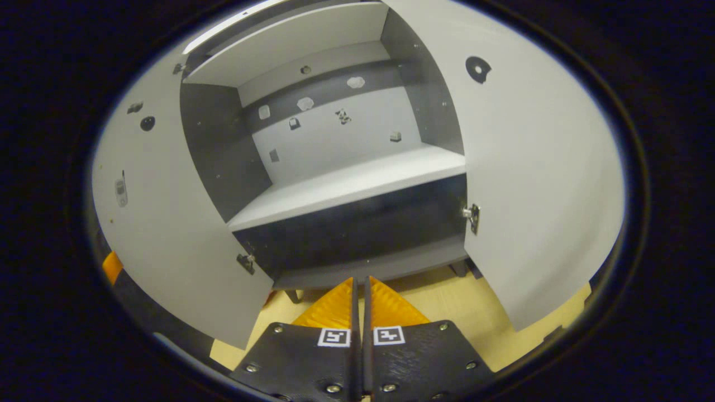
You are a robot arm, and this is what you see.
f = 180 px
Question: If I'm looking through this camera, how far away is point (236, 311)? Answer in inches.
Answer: 8.7 inches.

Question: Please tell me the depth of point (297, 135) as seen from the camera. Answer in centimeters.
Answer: 41.9 centimeters.

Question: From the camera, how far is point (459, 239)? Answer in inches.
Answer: Around 13.8 inches.

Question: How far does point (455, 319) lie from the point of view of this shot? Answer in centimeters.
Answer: 27.0 centimeters, roughly.

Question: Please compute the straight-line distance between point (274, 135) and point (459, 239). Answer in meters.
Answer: Looks like 0.548 meters.

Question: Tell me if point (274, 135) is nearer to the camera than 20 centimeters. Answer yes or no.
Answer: No

